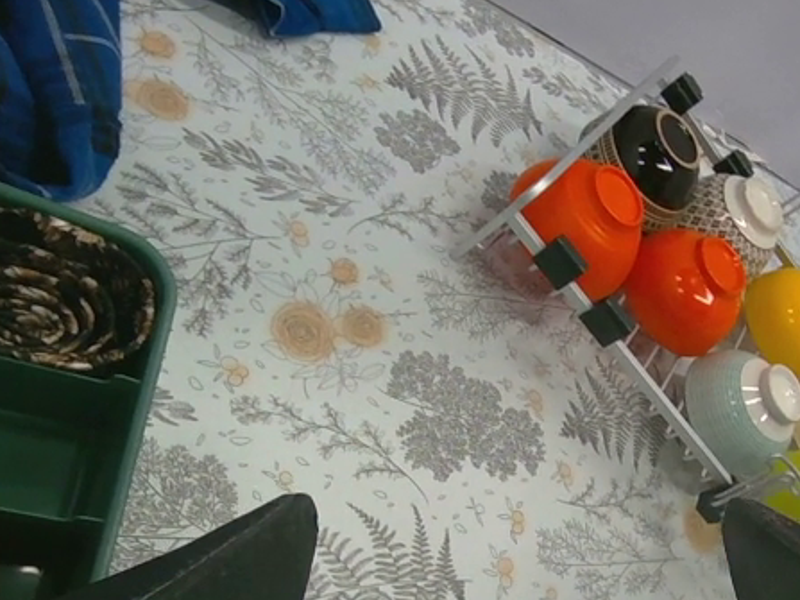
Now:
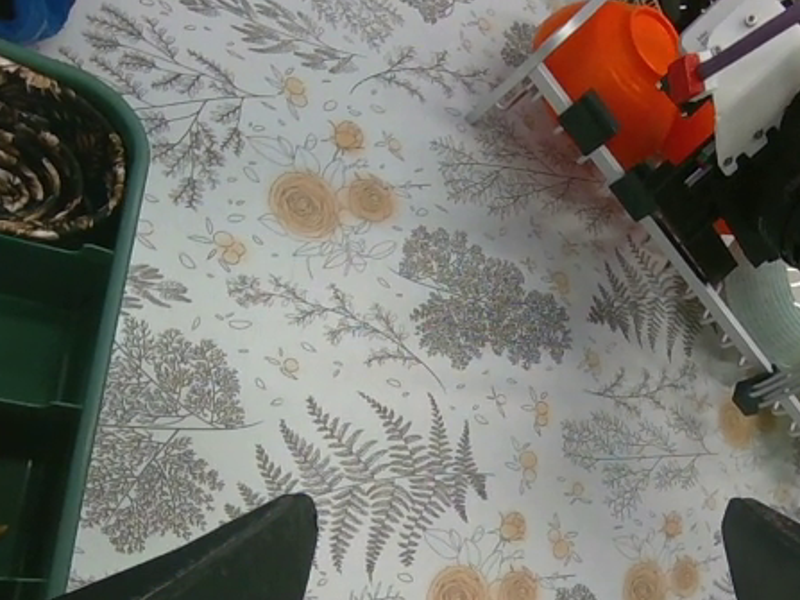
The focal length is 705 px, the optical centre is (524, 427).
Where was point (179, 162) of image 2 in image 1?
[193, 295]
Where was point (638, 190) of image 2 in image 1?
[604, 319]
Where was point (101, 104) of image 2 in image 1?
[137, 254]
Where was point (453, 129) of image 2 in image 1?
[438, 264]
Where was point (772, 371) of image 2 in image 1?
[731, 482]
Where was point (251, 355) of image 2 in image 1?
[249, 469]
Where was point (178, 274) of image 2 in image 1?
[186, 395]
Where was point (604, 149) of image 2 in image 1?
[573, 285]
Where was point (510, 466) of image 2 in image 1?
[488, 572]
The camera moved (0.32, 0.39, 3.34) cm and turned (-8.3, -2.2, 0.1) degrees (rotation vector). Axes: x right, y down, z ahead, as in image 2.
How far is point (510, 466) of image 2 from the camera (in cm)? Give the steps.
In image 1: (488, 572)
Lens distortion: small
With the camera's turn undone = (488, 572) rotated by (8.3, 2.2, -0.1) degrees = (516, 468)
Shift in x = 516 - 510 = 6 px, too small to triangulate
Depth ≈ 43.6 cm
